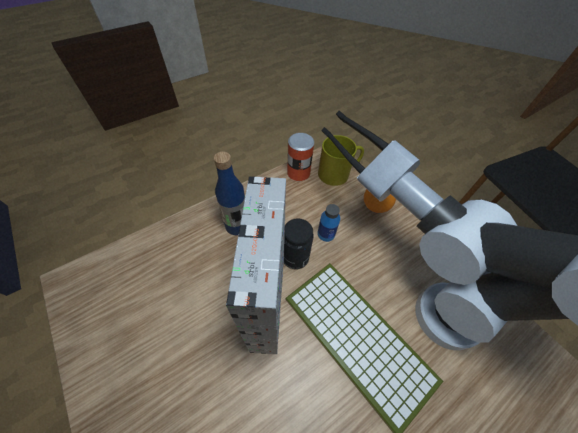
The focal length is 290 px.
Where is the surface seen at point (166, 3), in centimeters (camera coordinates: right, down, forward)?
(-85.6, -148.7, 199.2)

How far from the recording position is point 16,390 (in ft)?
3.775

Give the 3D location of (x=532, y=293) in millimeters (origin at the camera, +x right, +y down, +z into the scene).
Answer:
(321, 101, 376)

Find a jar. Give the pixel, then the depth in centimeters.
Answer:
[298, 243], 54.9 centimeters

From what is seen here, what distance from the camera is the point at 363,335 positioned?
1.827 feet

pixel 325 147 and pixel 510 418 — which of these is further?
pixel 325 147

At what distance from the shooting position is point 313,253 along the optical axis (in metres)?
0.674

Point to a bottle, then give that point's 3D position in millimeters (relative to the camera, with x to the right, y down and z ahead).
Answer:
(229, 193), at (-120, -46, 572)

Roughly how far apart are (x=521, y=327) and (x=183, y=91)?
2.543m

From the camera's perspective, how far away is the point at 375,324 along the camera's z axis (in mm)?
570

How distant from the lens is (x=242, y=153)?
195.4 centimetres

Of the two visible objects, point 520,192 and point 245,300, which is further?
point 520,192

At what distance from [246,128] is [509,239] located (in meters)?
1.950

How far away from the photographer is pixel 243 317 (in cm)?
33.8

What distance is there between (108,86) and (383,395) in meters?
2.229

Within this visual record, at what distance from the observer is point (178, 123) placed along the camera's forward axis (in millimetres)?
2110

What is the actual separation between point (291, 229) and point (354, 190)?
29.8cm

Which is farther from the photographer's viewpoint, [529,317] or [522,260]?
[529,317]

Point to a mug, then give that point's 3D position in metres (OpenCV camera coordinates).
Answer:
[336,167], at (0.122, -0.127, 0.734)

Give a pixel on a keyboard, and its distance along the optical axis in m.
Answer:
[365,348], 0.545 m

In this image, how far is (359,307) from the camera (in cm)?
58.9
